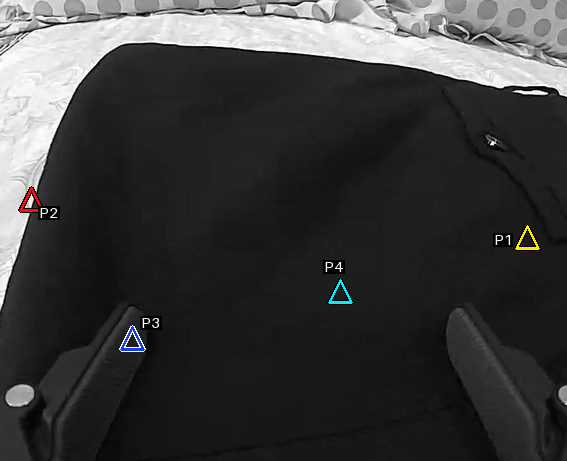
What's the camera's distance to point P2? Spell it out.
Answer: One hundred seventy-six millimetres
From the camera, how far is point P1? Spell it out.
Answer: One hundred fifty-six millimetres
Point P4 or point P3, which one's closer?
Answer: Point P3
